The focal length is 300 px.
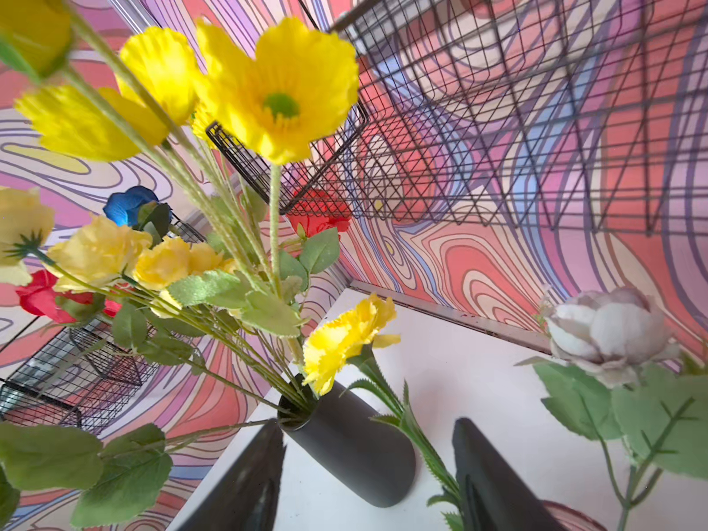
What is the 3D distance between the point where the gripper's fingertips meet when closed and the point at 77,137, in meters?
0.13

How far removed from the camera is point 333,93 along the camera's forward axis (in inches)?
3.44

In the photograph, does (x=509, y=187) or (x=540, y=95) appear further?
(x=509, y=187)

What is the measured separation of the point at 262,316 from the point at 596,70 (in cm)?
28.9

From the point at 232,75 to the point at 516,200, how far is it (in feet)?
1.14

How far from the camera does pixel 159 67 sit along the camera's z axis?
5.01 inches

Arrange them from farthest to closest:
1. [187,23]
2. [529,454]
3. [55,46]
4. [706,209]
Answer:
[187,23] > [529,454] > [706,209] > [55,46]

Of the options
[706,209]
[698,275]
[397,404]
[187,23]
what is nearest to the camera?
[397,404]

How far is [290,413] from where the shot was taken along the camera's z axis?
354 millimetres

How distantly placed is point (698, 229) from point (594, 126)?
0.12 meters

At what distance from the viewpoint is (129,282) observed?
0.25 m

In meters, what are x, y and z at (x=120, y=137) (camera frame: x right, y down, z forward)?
(-0.080, -0.041, 0.105)

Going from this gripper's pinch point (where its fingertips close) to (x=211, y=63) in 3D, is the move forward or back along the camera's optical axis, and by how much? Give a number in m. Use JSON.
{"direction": "back", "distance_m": 0.022}

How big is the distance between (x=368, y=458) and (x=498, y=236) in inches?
12.58

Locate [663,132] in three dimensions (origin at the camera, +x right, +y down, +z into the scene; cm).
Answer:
(23.5, -9.4, 21.5)

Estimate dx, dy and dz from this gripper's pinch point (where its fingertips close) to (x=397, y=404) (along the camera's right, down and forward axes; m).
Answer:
(0.022, 0.030, 0.089)

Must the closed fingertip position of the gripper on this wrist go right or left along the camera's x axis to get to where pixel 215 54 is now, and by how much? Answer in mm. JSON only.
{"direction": "left", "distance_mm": 38}

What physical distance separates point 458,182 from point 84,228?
372 mm

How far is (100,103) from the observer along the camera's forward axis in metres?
0.09

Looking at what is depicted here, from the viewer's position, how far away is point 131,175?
585 millimetres

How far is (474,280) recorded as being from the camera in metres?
0.49

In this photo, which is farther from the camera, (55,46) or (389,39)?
(389,39)

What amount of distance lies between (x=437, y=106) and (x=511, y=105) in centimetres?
7.9

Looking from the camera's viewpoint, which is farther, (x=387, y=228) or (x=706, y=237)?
(x=387, y=228)

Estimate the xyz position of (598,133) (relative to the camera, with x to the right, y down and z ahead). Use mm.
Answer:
(208, -104, 242)

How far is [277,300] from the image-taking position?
176 millimetres

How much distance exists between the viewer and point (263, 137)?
78 millimetres
